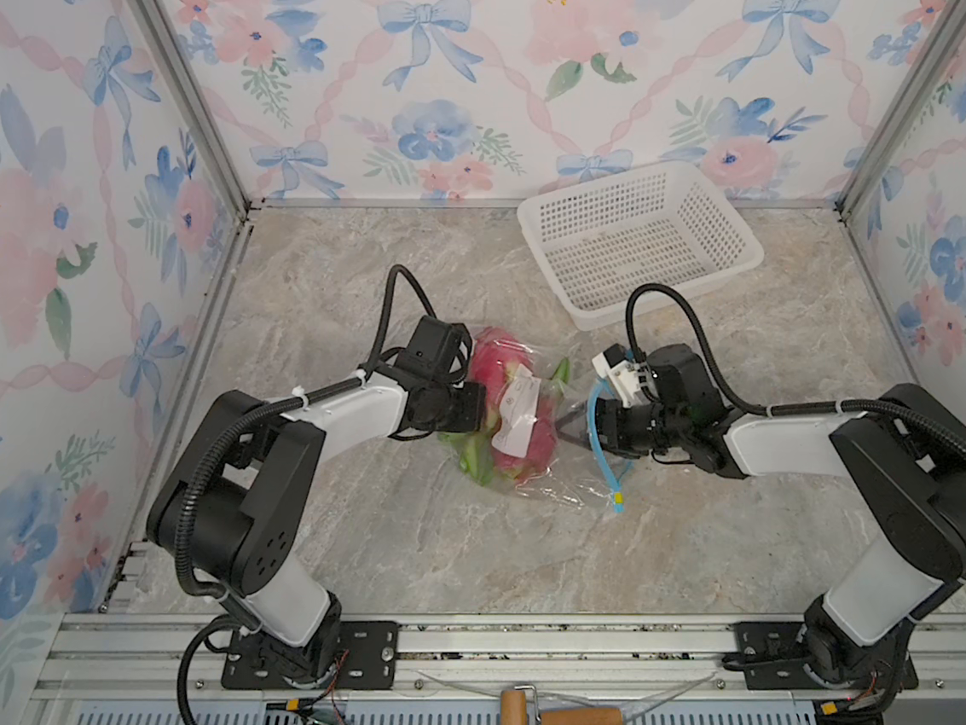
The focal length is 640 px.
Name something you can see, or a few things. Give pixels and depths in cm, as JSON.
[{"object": "aluminium base rail", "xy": [400, 684], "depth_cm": 74.4}]
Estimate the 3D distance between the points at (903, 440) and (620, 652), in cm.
44.3
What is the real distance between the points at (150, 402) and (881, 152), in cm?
129.0
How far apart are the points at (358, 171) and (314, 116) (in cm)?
13.6
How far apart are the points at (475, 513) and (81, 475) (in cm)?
50.4
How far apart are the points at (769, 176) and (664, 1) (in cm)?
43.5
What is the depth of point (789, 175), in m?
1.217
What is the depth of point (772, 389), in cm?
98.1
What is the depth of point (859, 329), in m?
1.051
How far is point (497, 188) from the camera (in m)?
1.232
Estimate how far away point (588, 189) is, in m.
1.119
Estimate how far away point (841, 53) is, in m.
1.020
